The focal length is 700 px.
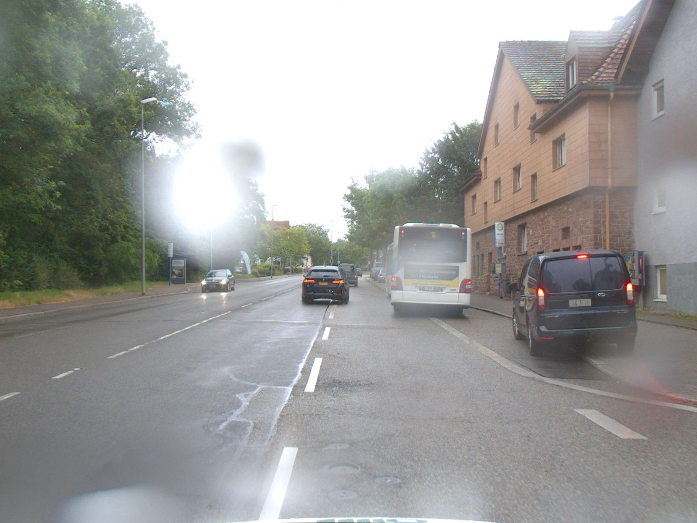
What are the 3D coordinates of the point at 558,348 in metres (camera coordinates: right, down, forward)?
(3.65, 1.43, 12.30)

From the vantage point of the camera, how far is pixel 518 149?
1259 inches

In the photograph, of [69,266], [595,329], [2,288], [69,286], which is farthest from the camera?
[69,266]

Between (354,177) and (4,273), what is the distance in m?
38.1

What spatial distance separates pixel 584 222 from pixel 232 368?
55.7 feet

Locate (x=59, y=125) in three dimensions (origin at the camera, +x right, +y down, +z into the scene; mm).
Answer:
(-10232, -4593, 24679)

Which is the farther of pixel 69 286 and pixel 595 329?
pixel 69 286

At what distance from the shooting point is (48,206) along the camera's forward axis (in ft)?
108

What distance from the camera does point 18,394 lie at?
788 centimetres

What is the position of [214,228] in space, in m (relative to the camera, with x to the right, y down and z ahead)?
(-15.03, -3.52, 78.49)

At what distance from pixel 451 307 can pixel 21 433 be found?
17932 millimetres

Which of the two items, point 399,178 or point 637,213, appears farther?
point 399,178

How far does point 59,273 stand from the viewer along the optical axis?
3711cm

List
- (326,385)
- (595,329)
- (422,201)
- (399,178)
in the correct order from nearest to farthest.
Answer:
1. (326,385)
2. (595,329)
3. (422,201)
4. (399,178)

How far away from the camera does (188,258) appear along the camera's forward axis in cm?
7186

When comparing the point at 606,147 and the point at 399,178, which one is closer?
the point at 606,147

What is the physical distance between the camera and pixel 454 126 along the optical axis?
46880 mm

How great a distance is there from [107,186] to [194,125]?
1790cm

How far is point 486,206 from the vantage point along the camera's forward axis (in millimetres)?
39370

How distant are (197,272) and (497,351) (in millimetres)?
63669

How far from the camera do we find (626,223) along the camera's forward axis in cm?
2309

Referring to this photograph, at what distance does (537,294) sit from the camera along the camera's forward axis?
12.4m

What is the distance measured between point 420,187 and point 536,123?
20578 mm
